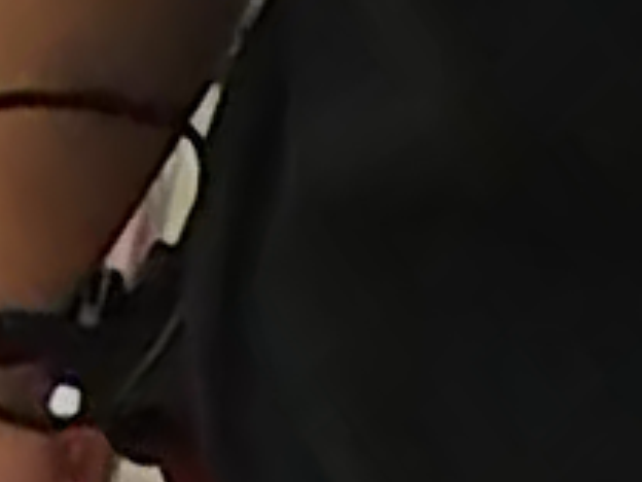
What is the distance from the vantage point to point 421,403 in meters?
0.389

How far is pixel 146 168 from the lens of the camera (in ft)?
2.135

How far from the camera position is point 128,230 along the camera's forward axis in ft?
2.181

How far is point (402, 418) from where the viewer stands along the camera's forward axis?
39.1cm

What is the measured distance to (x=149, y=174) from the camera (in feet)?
2.138

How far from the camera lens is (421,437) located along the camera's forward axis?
392mm

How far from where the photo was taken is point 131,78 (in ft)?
1.850
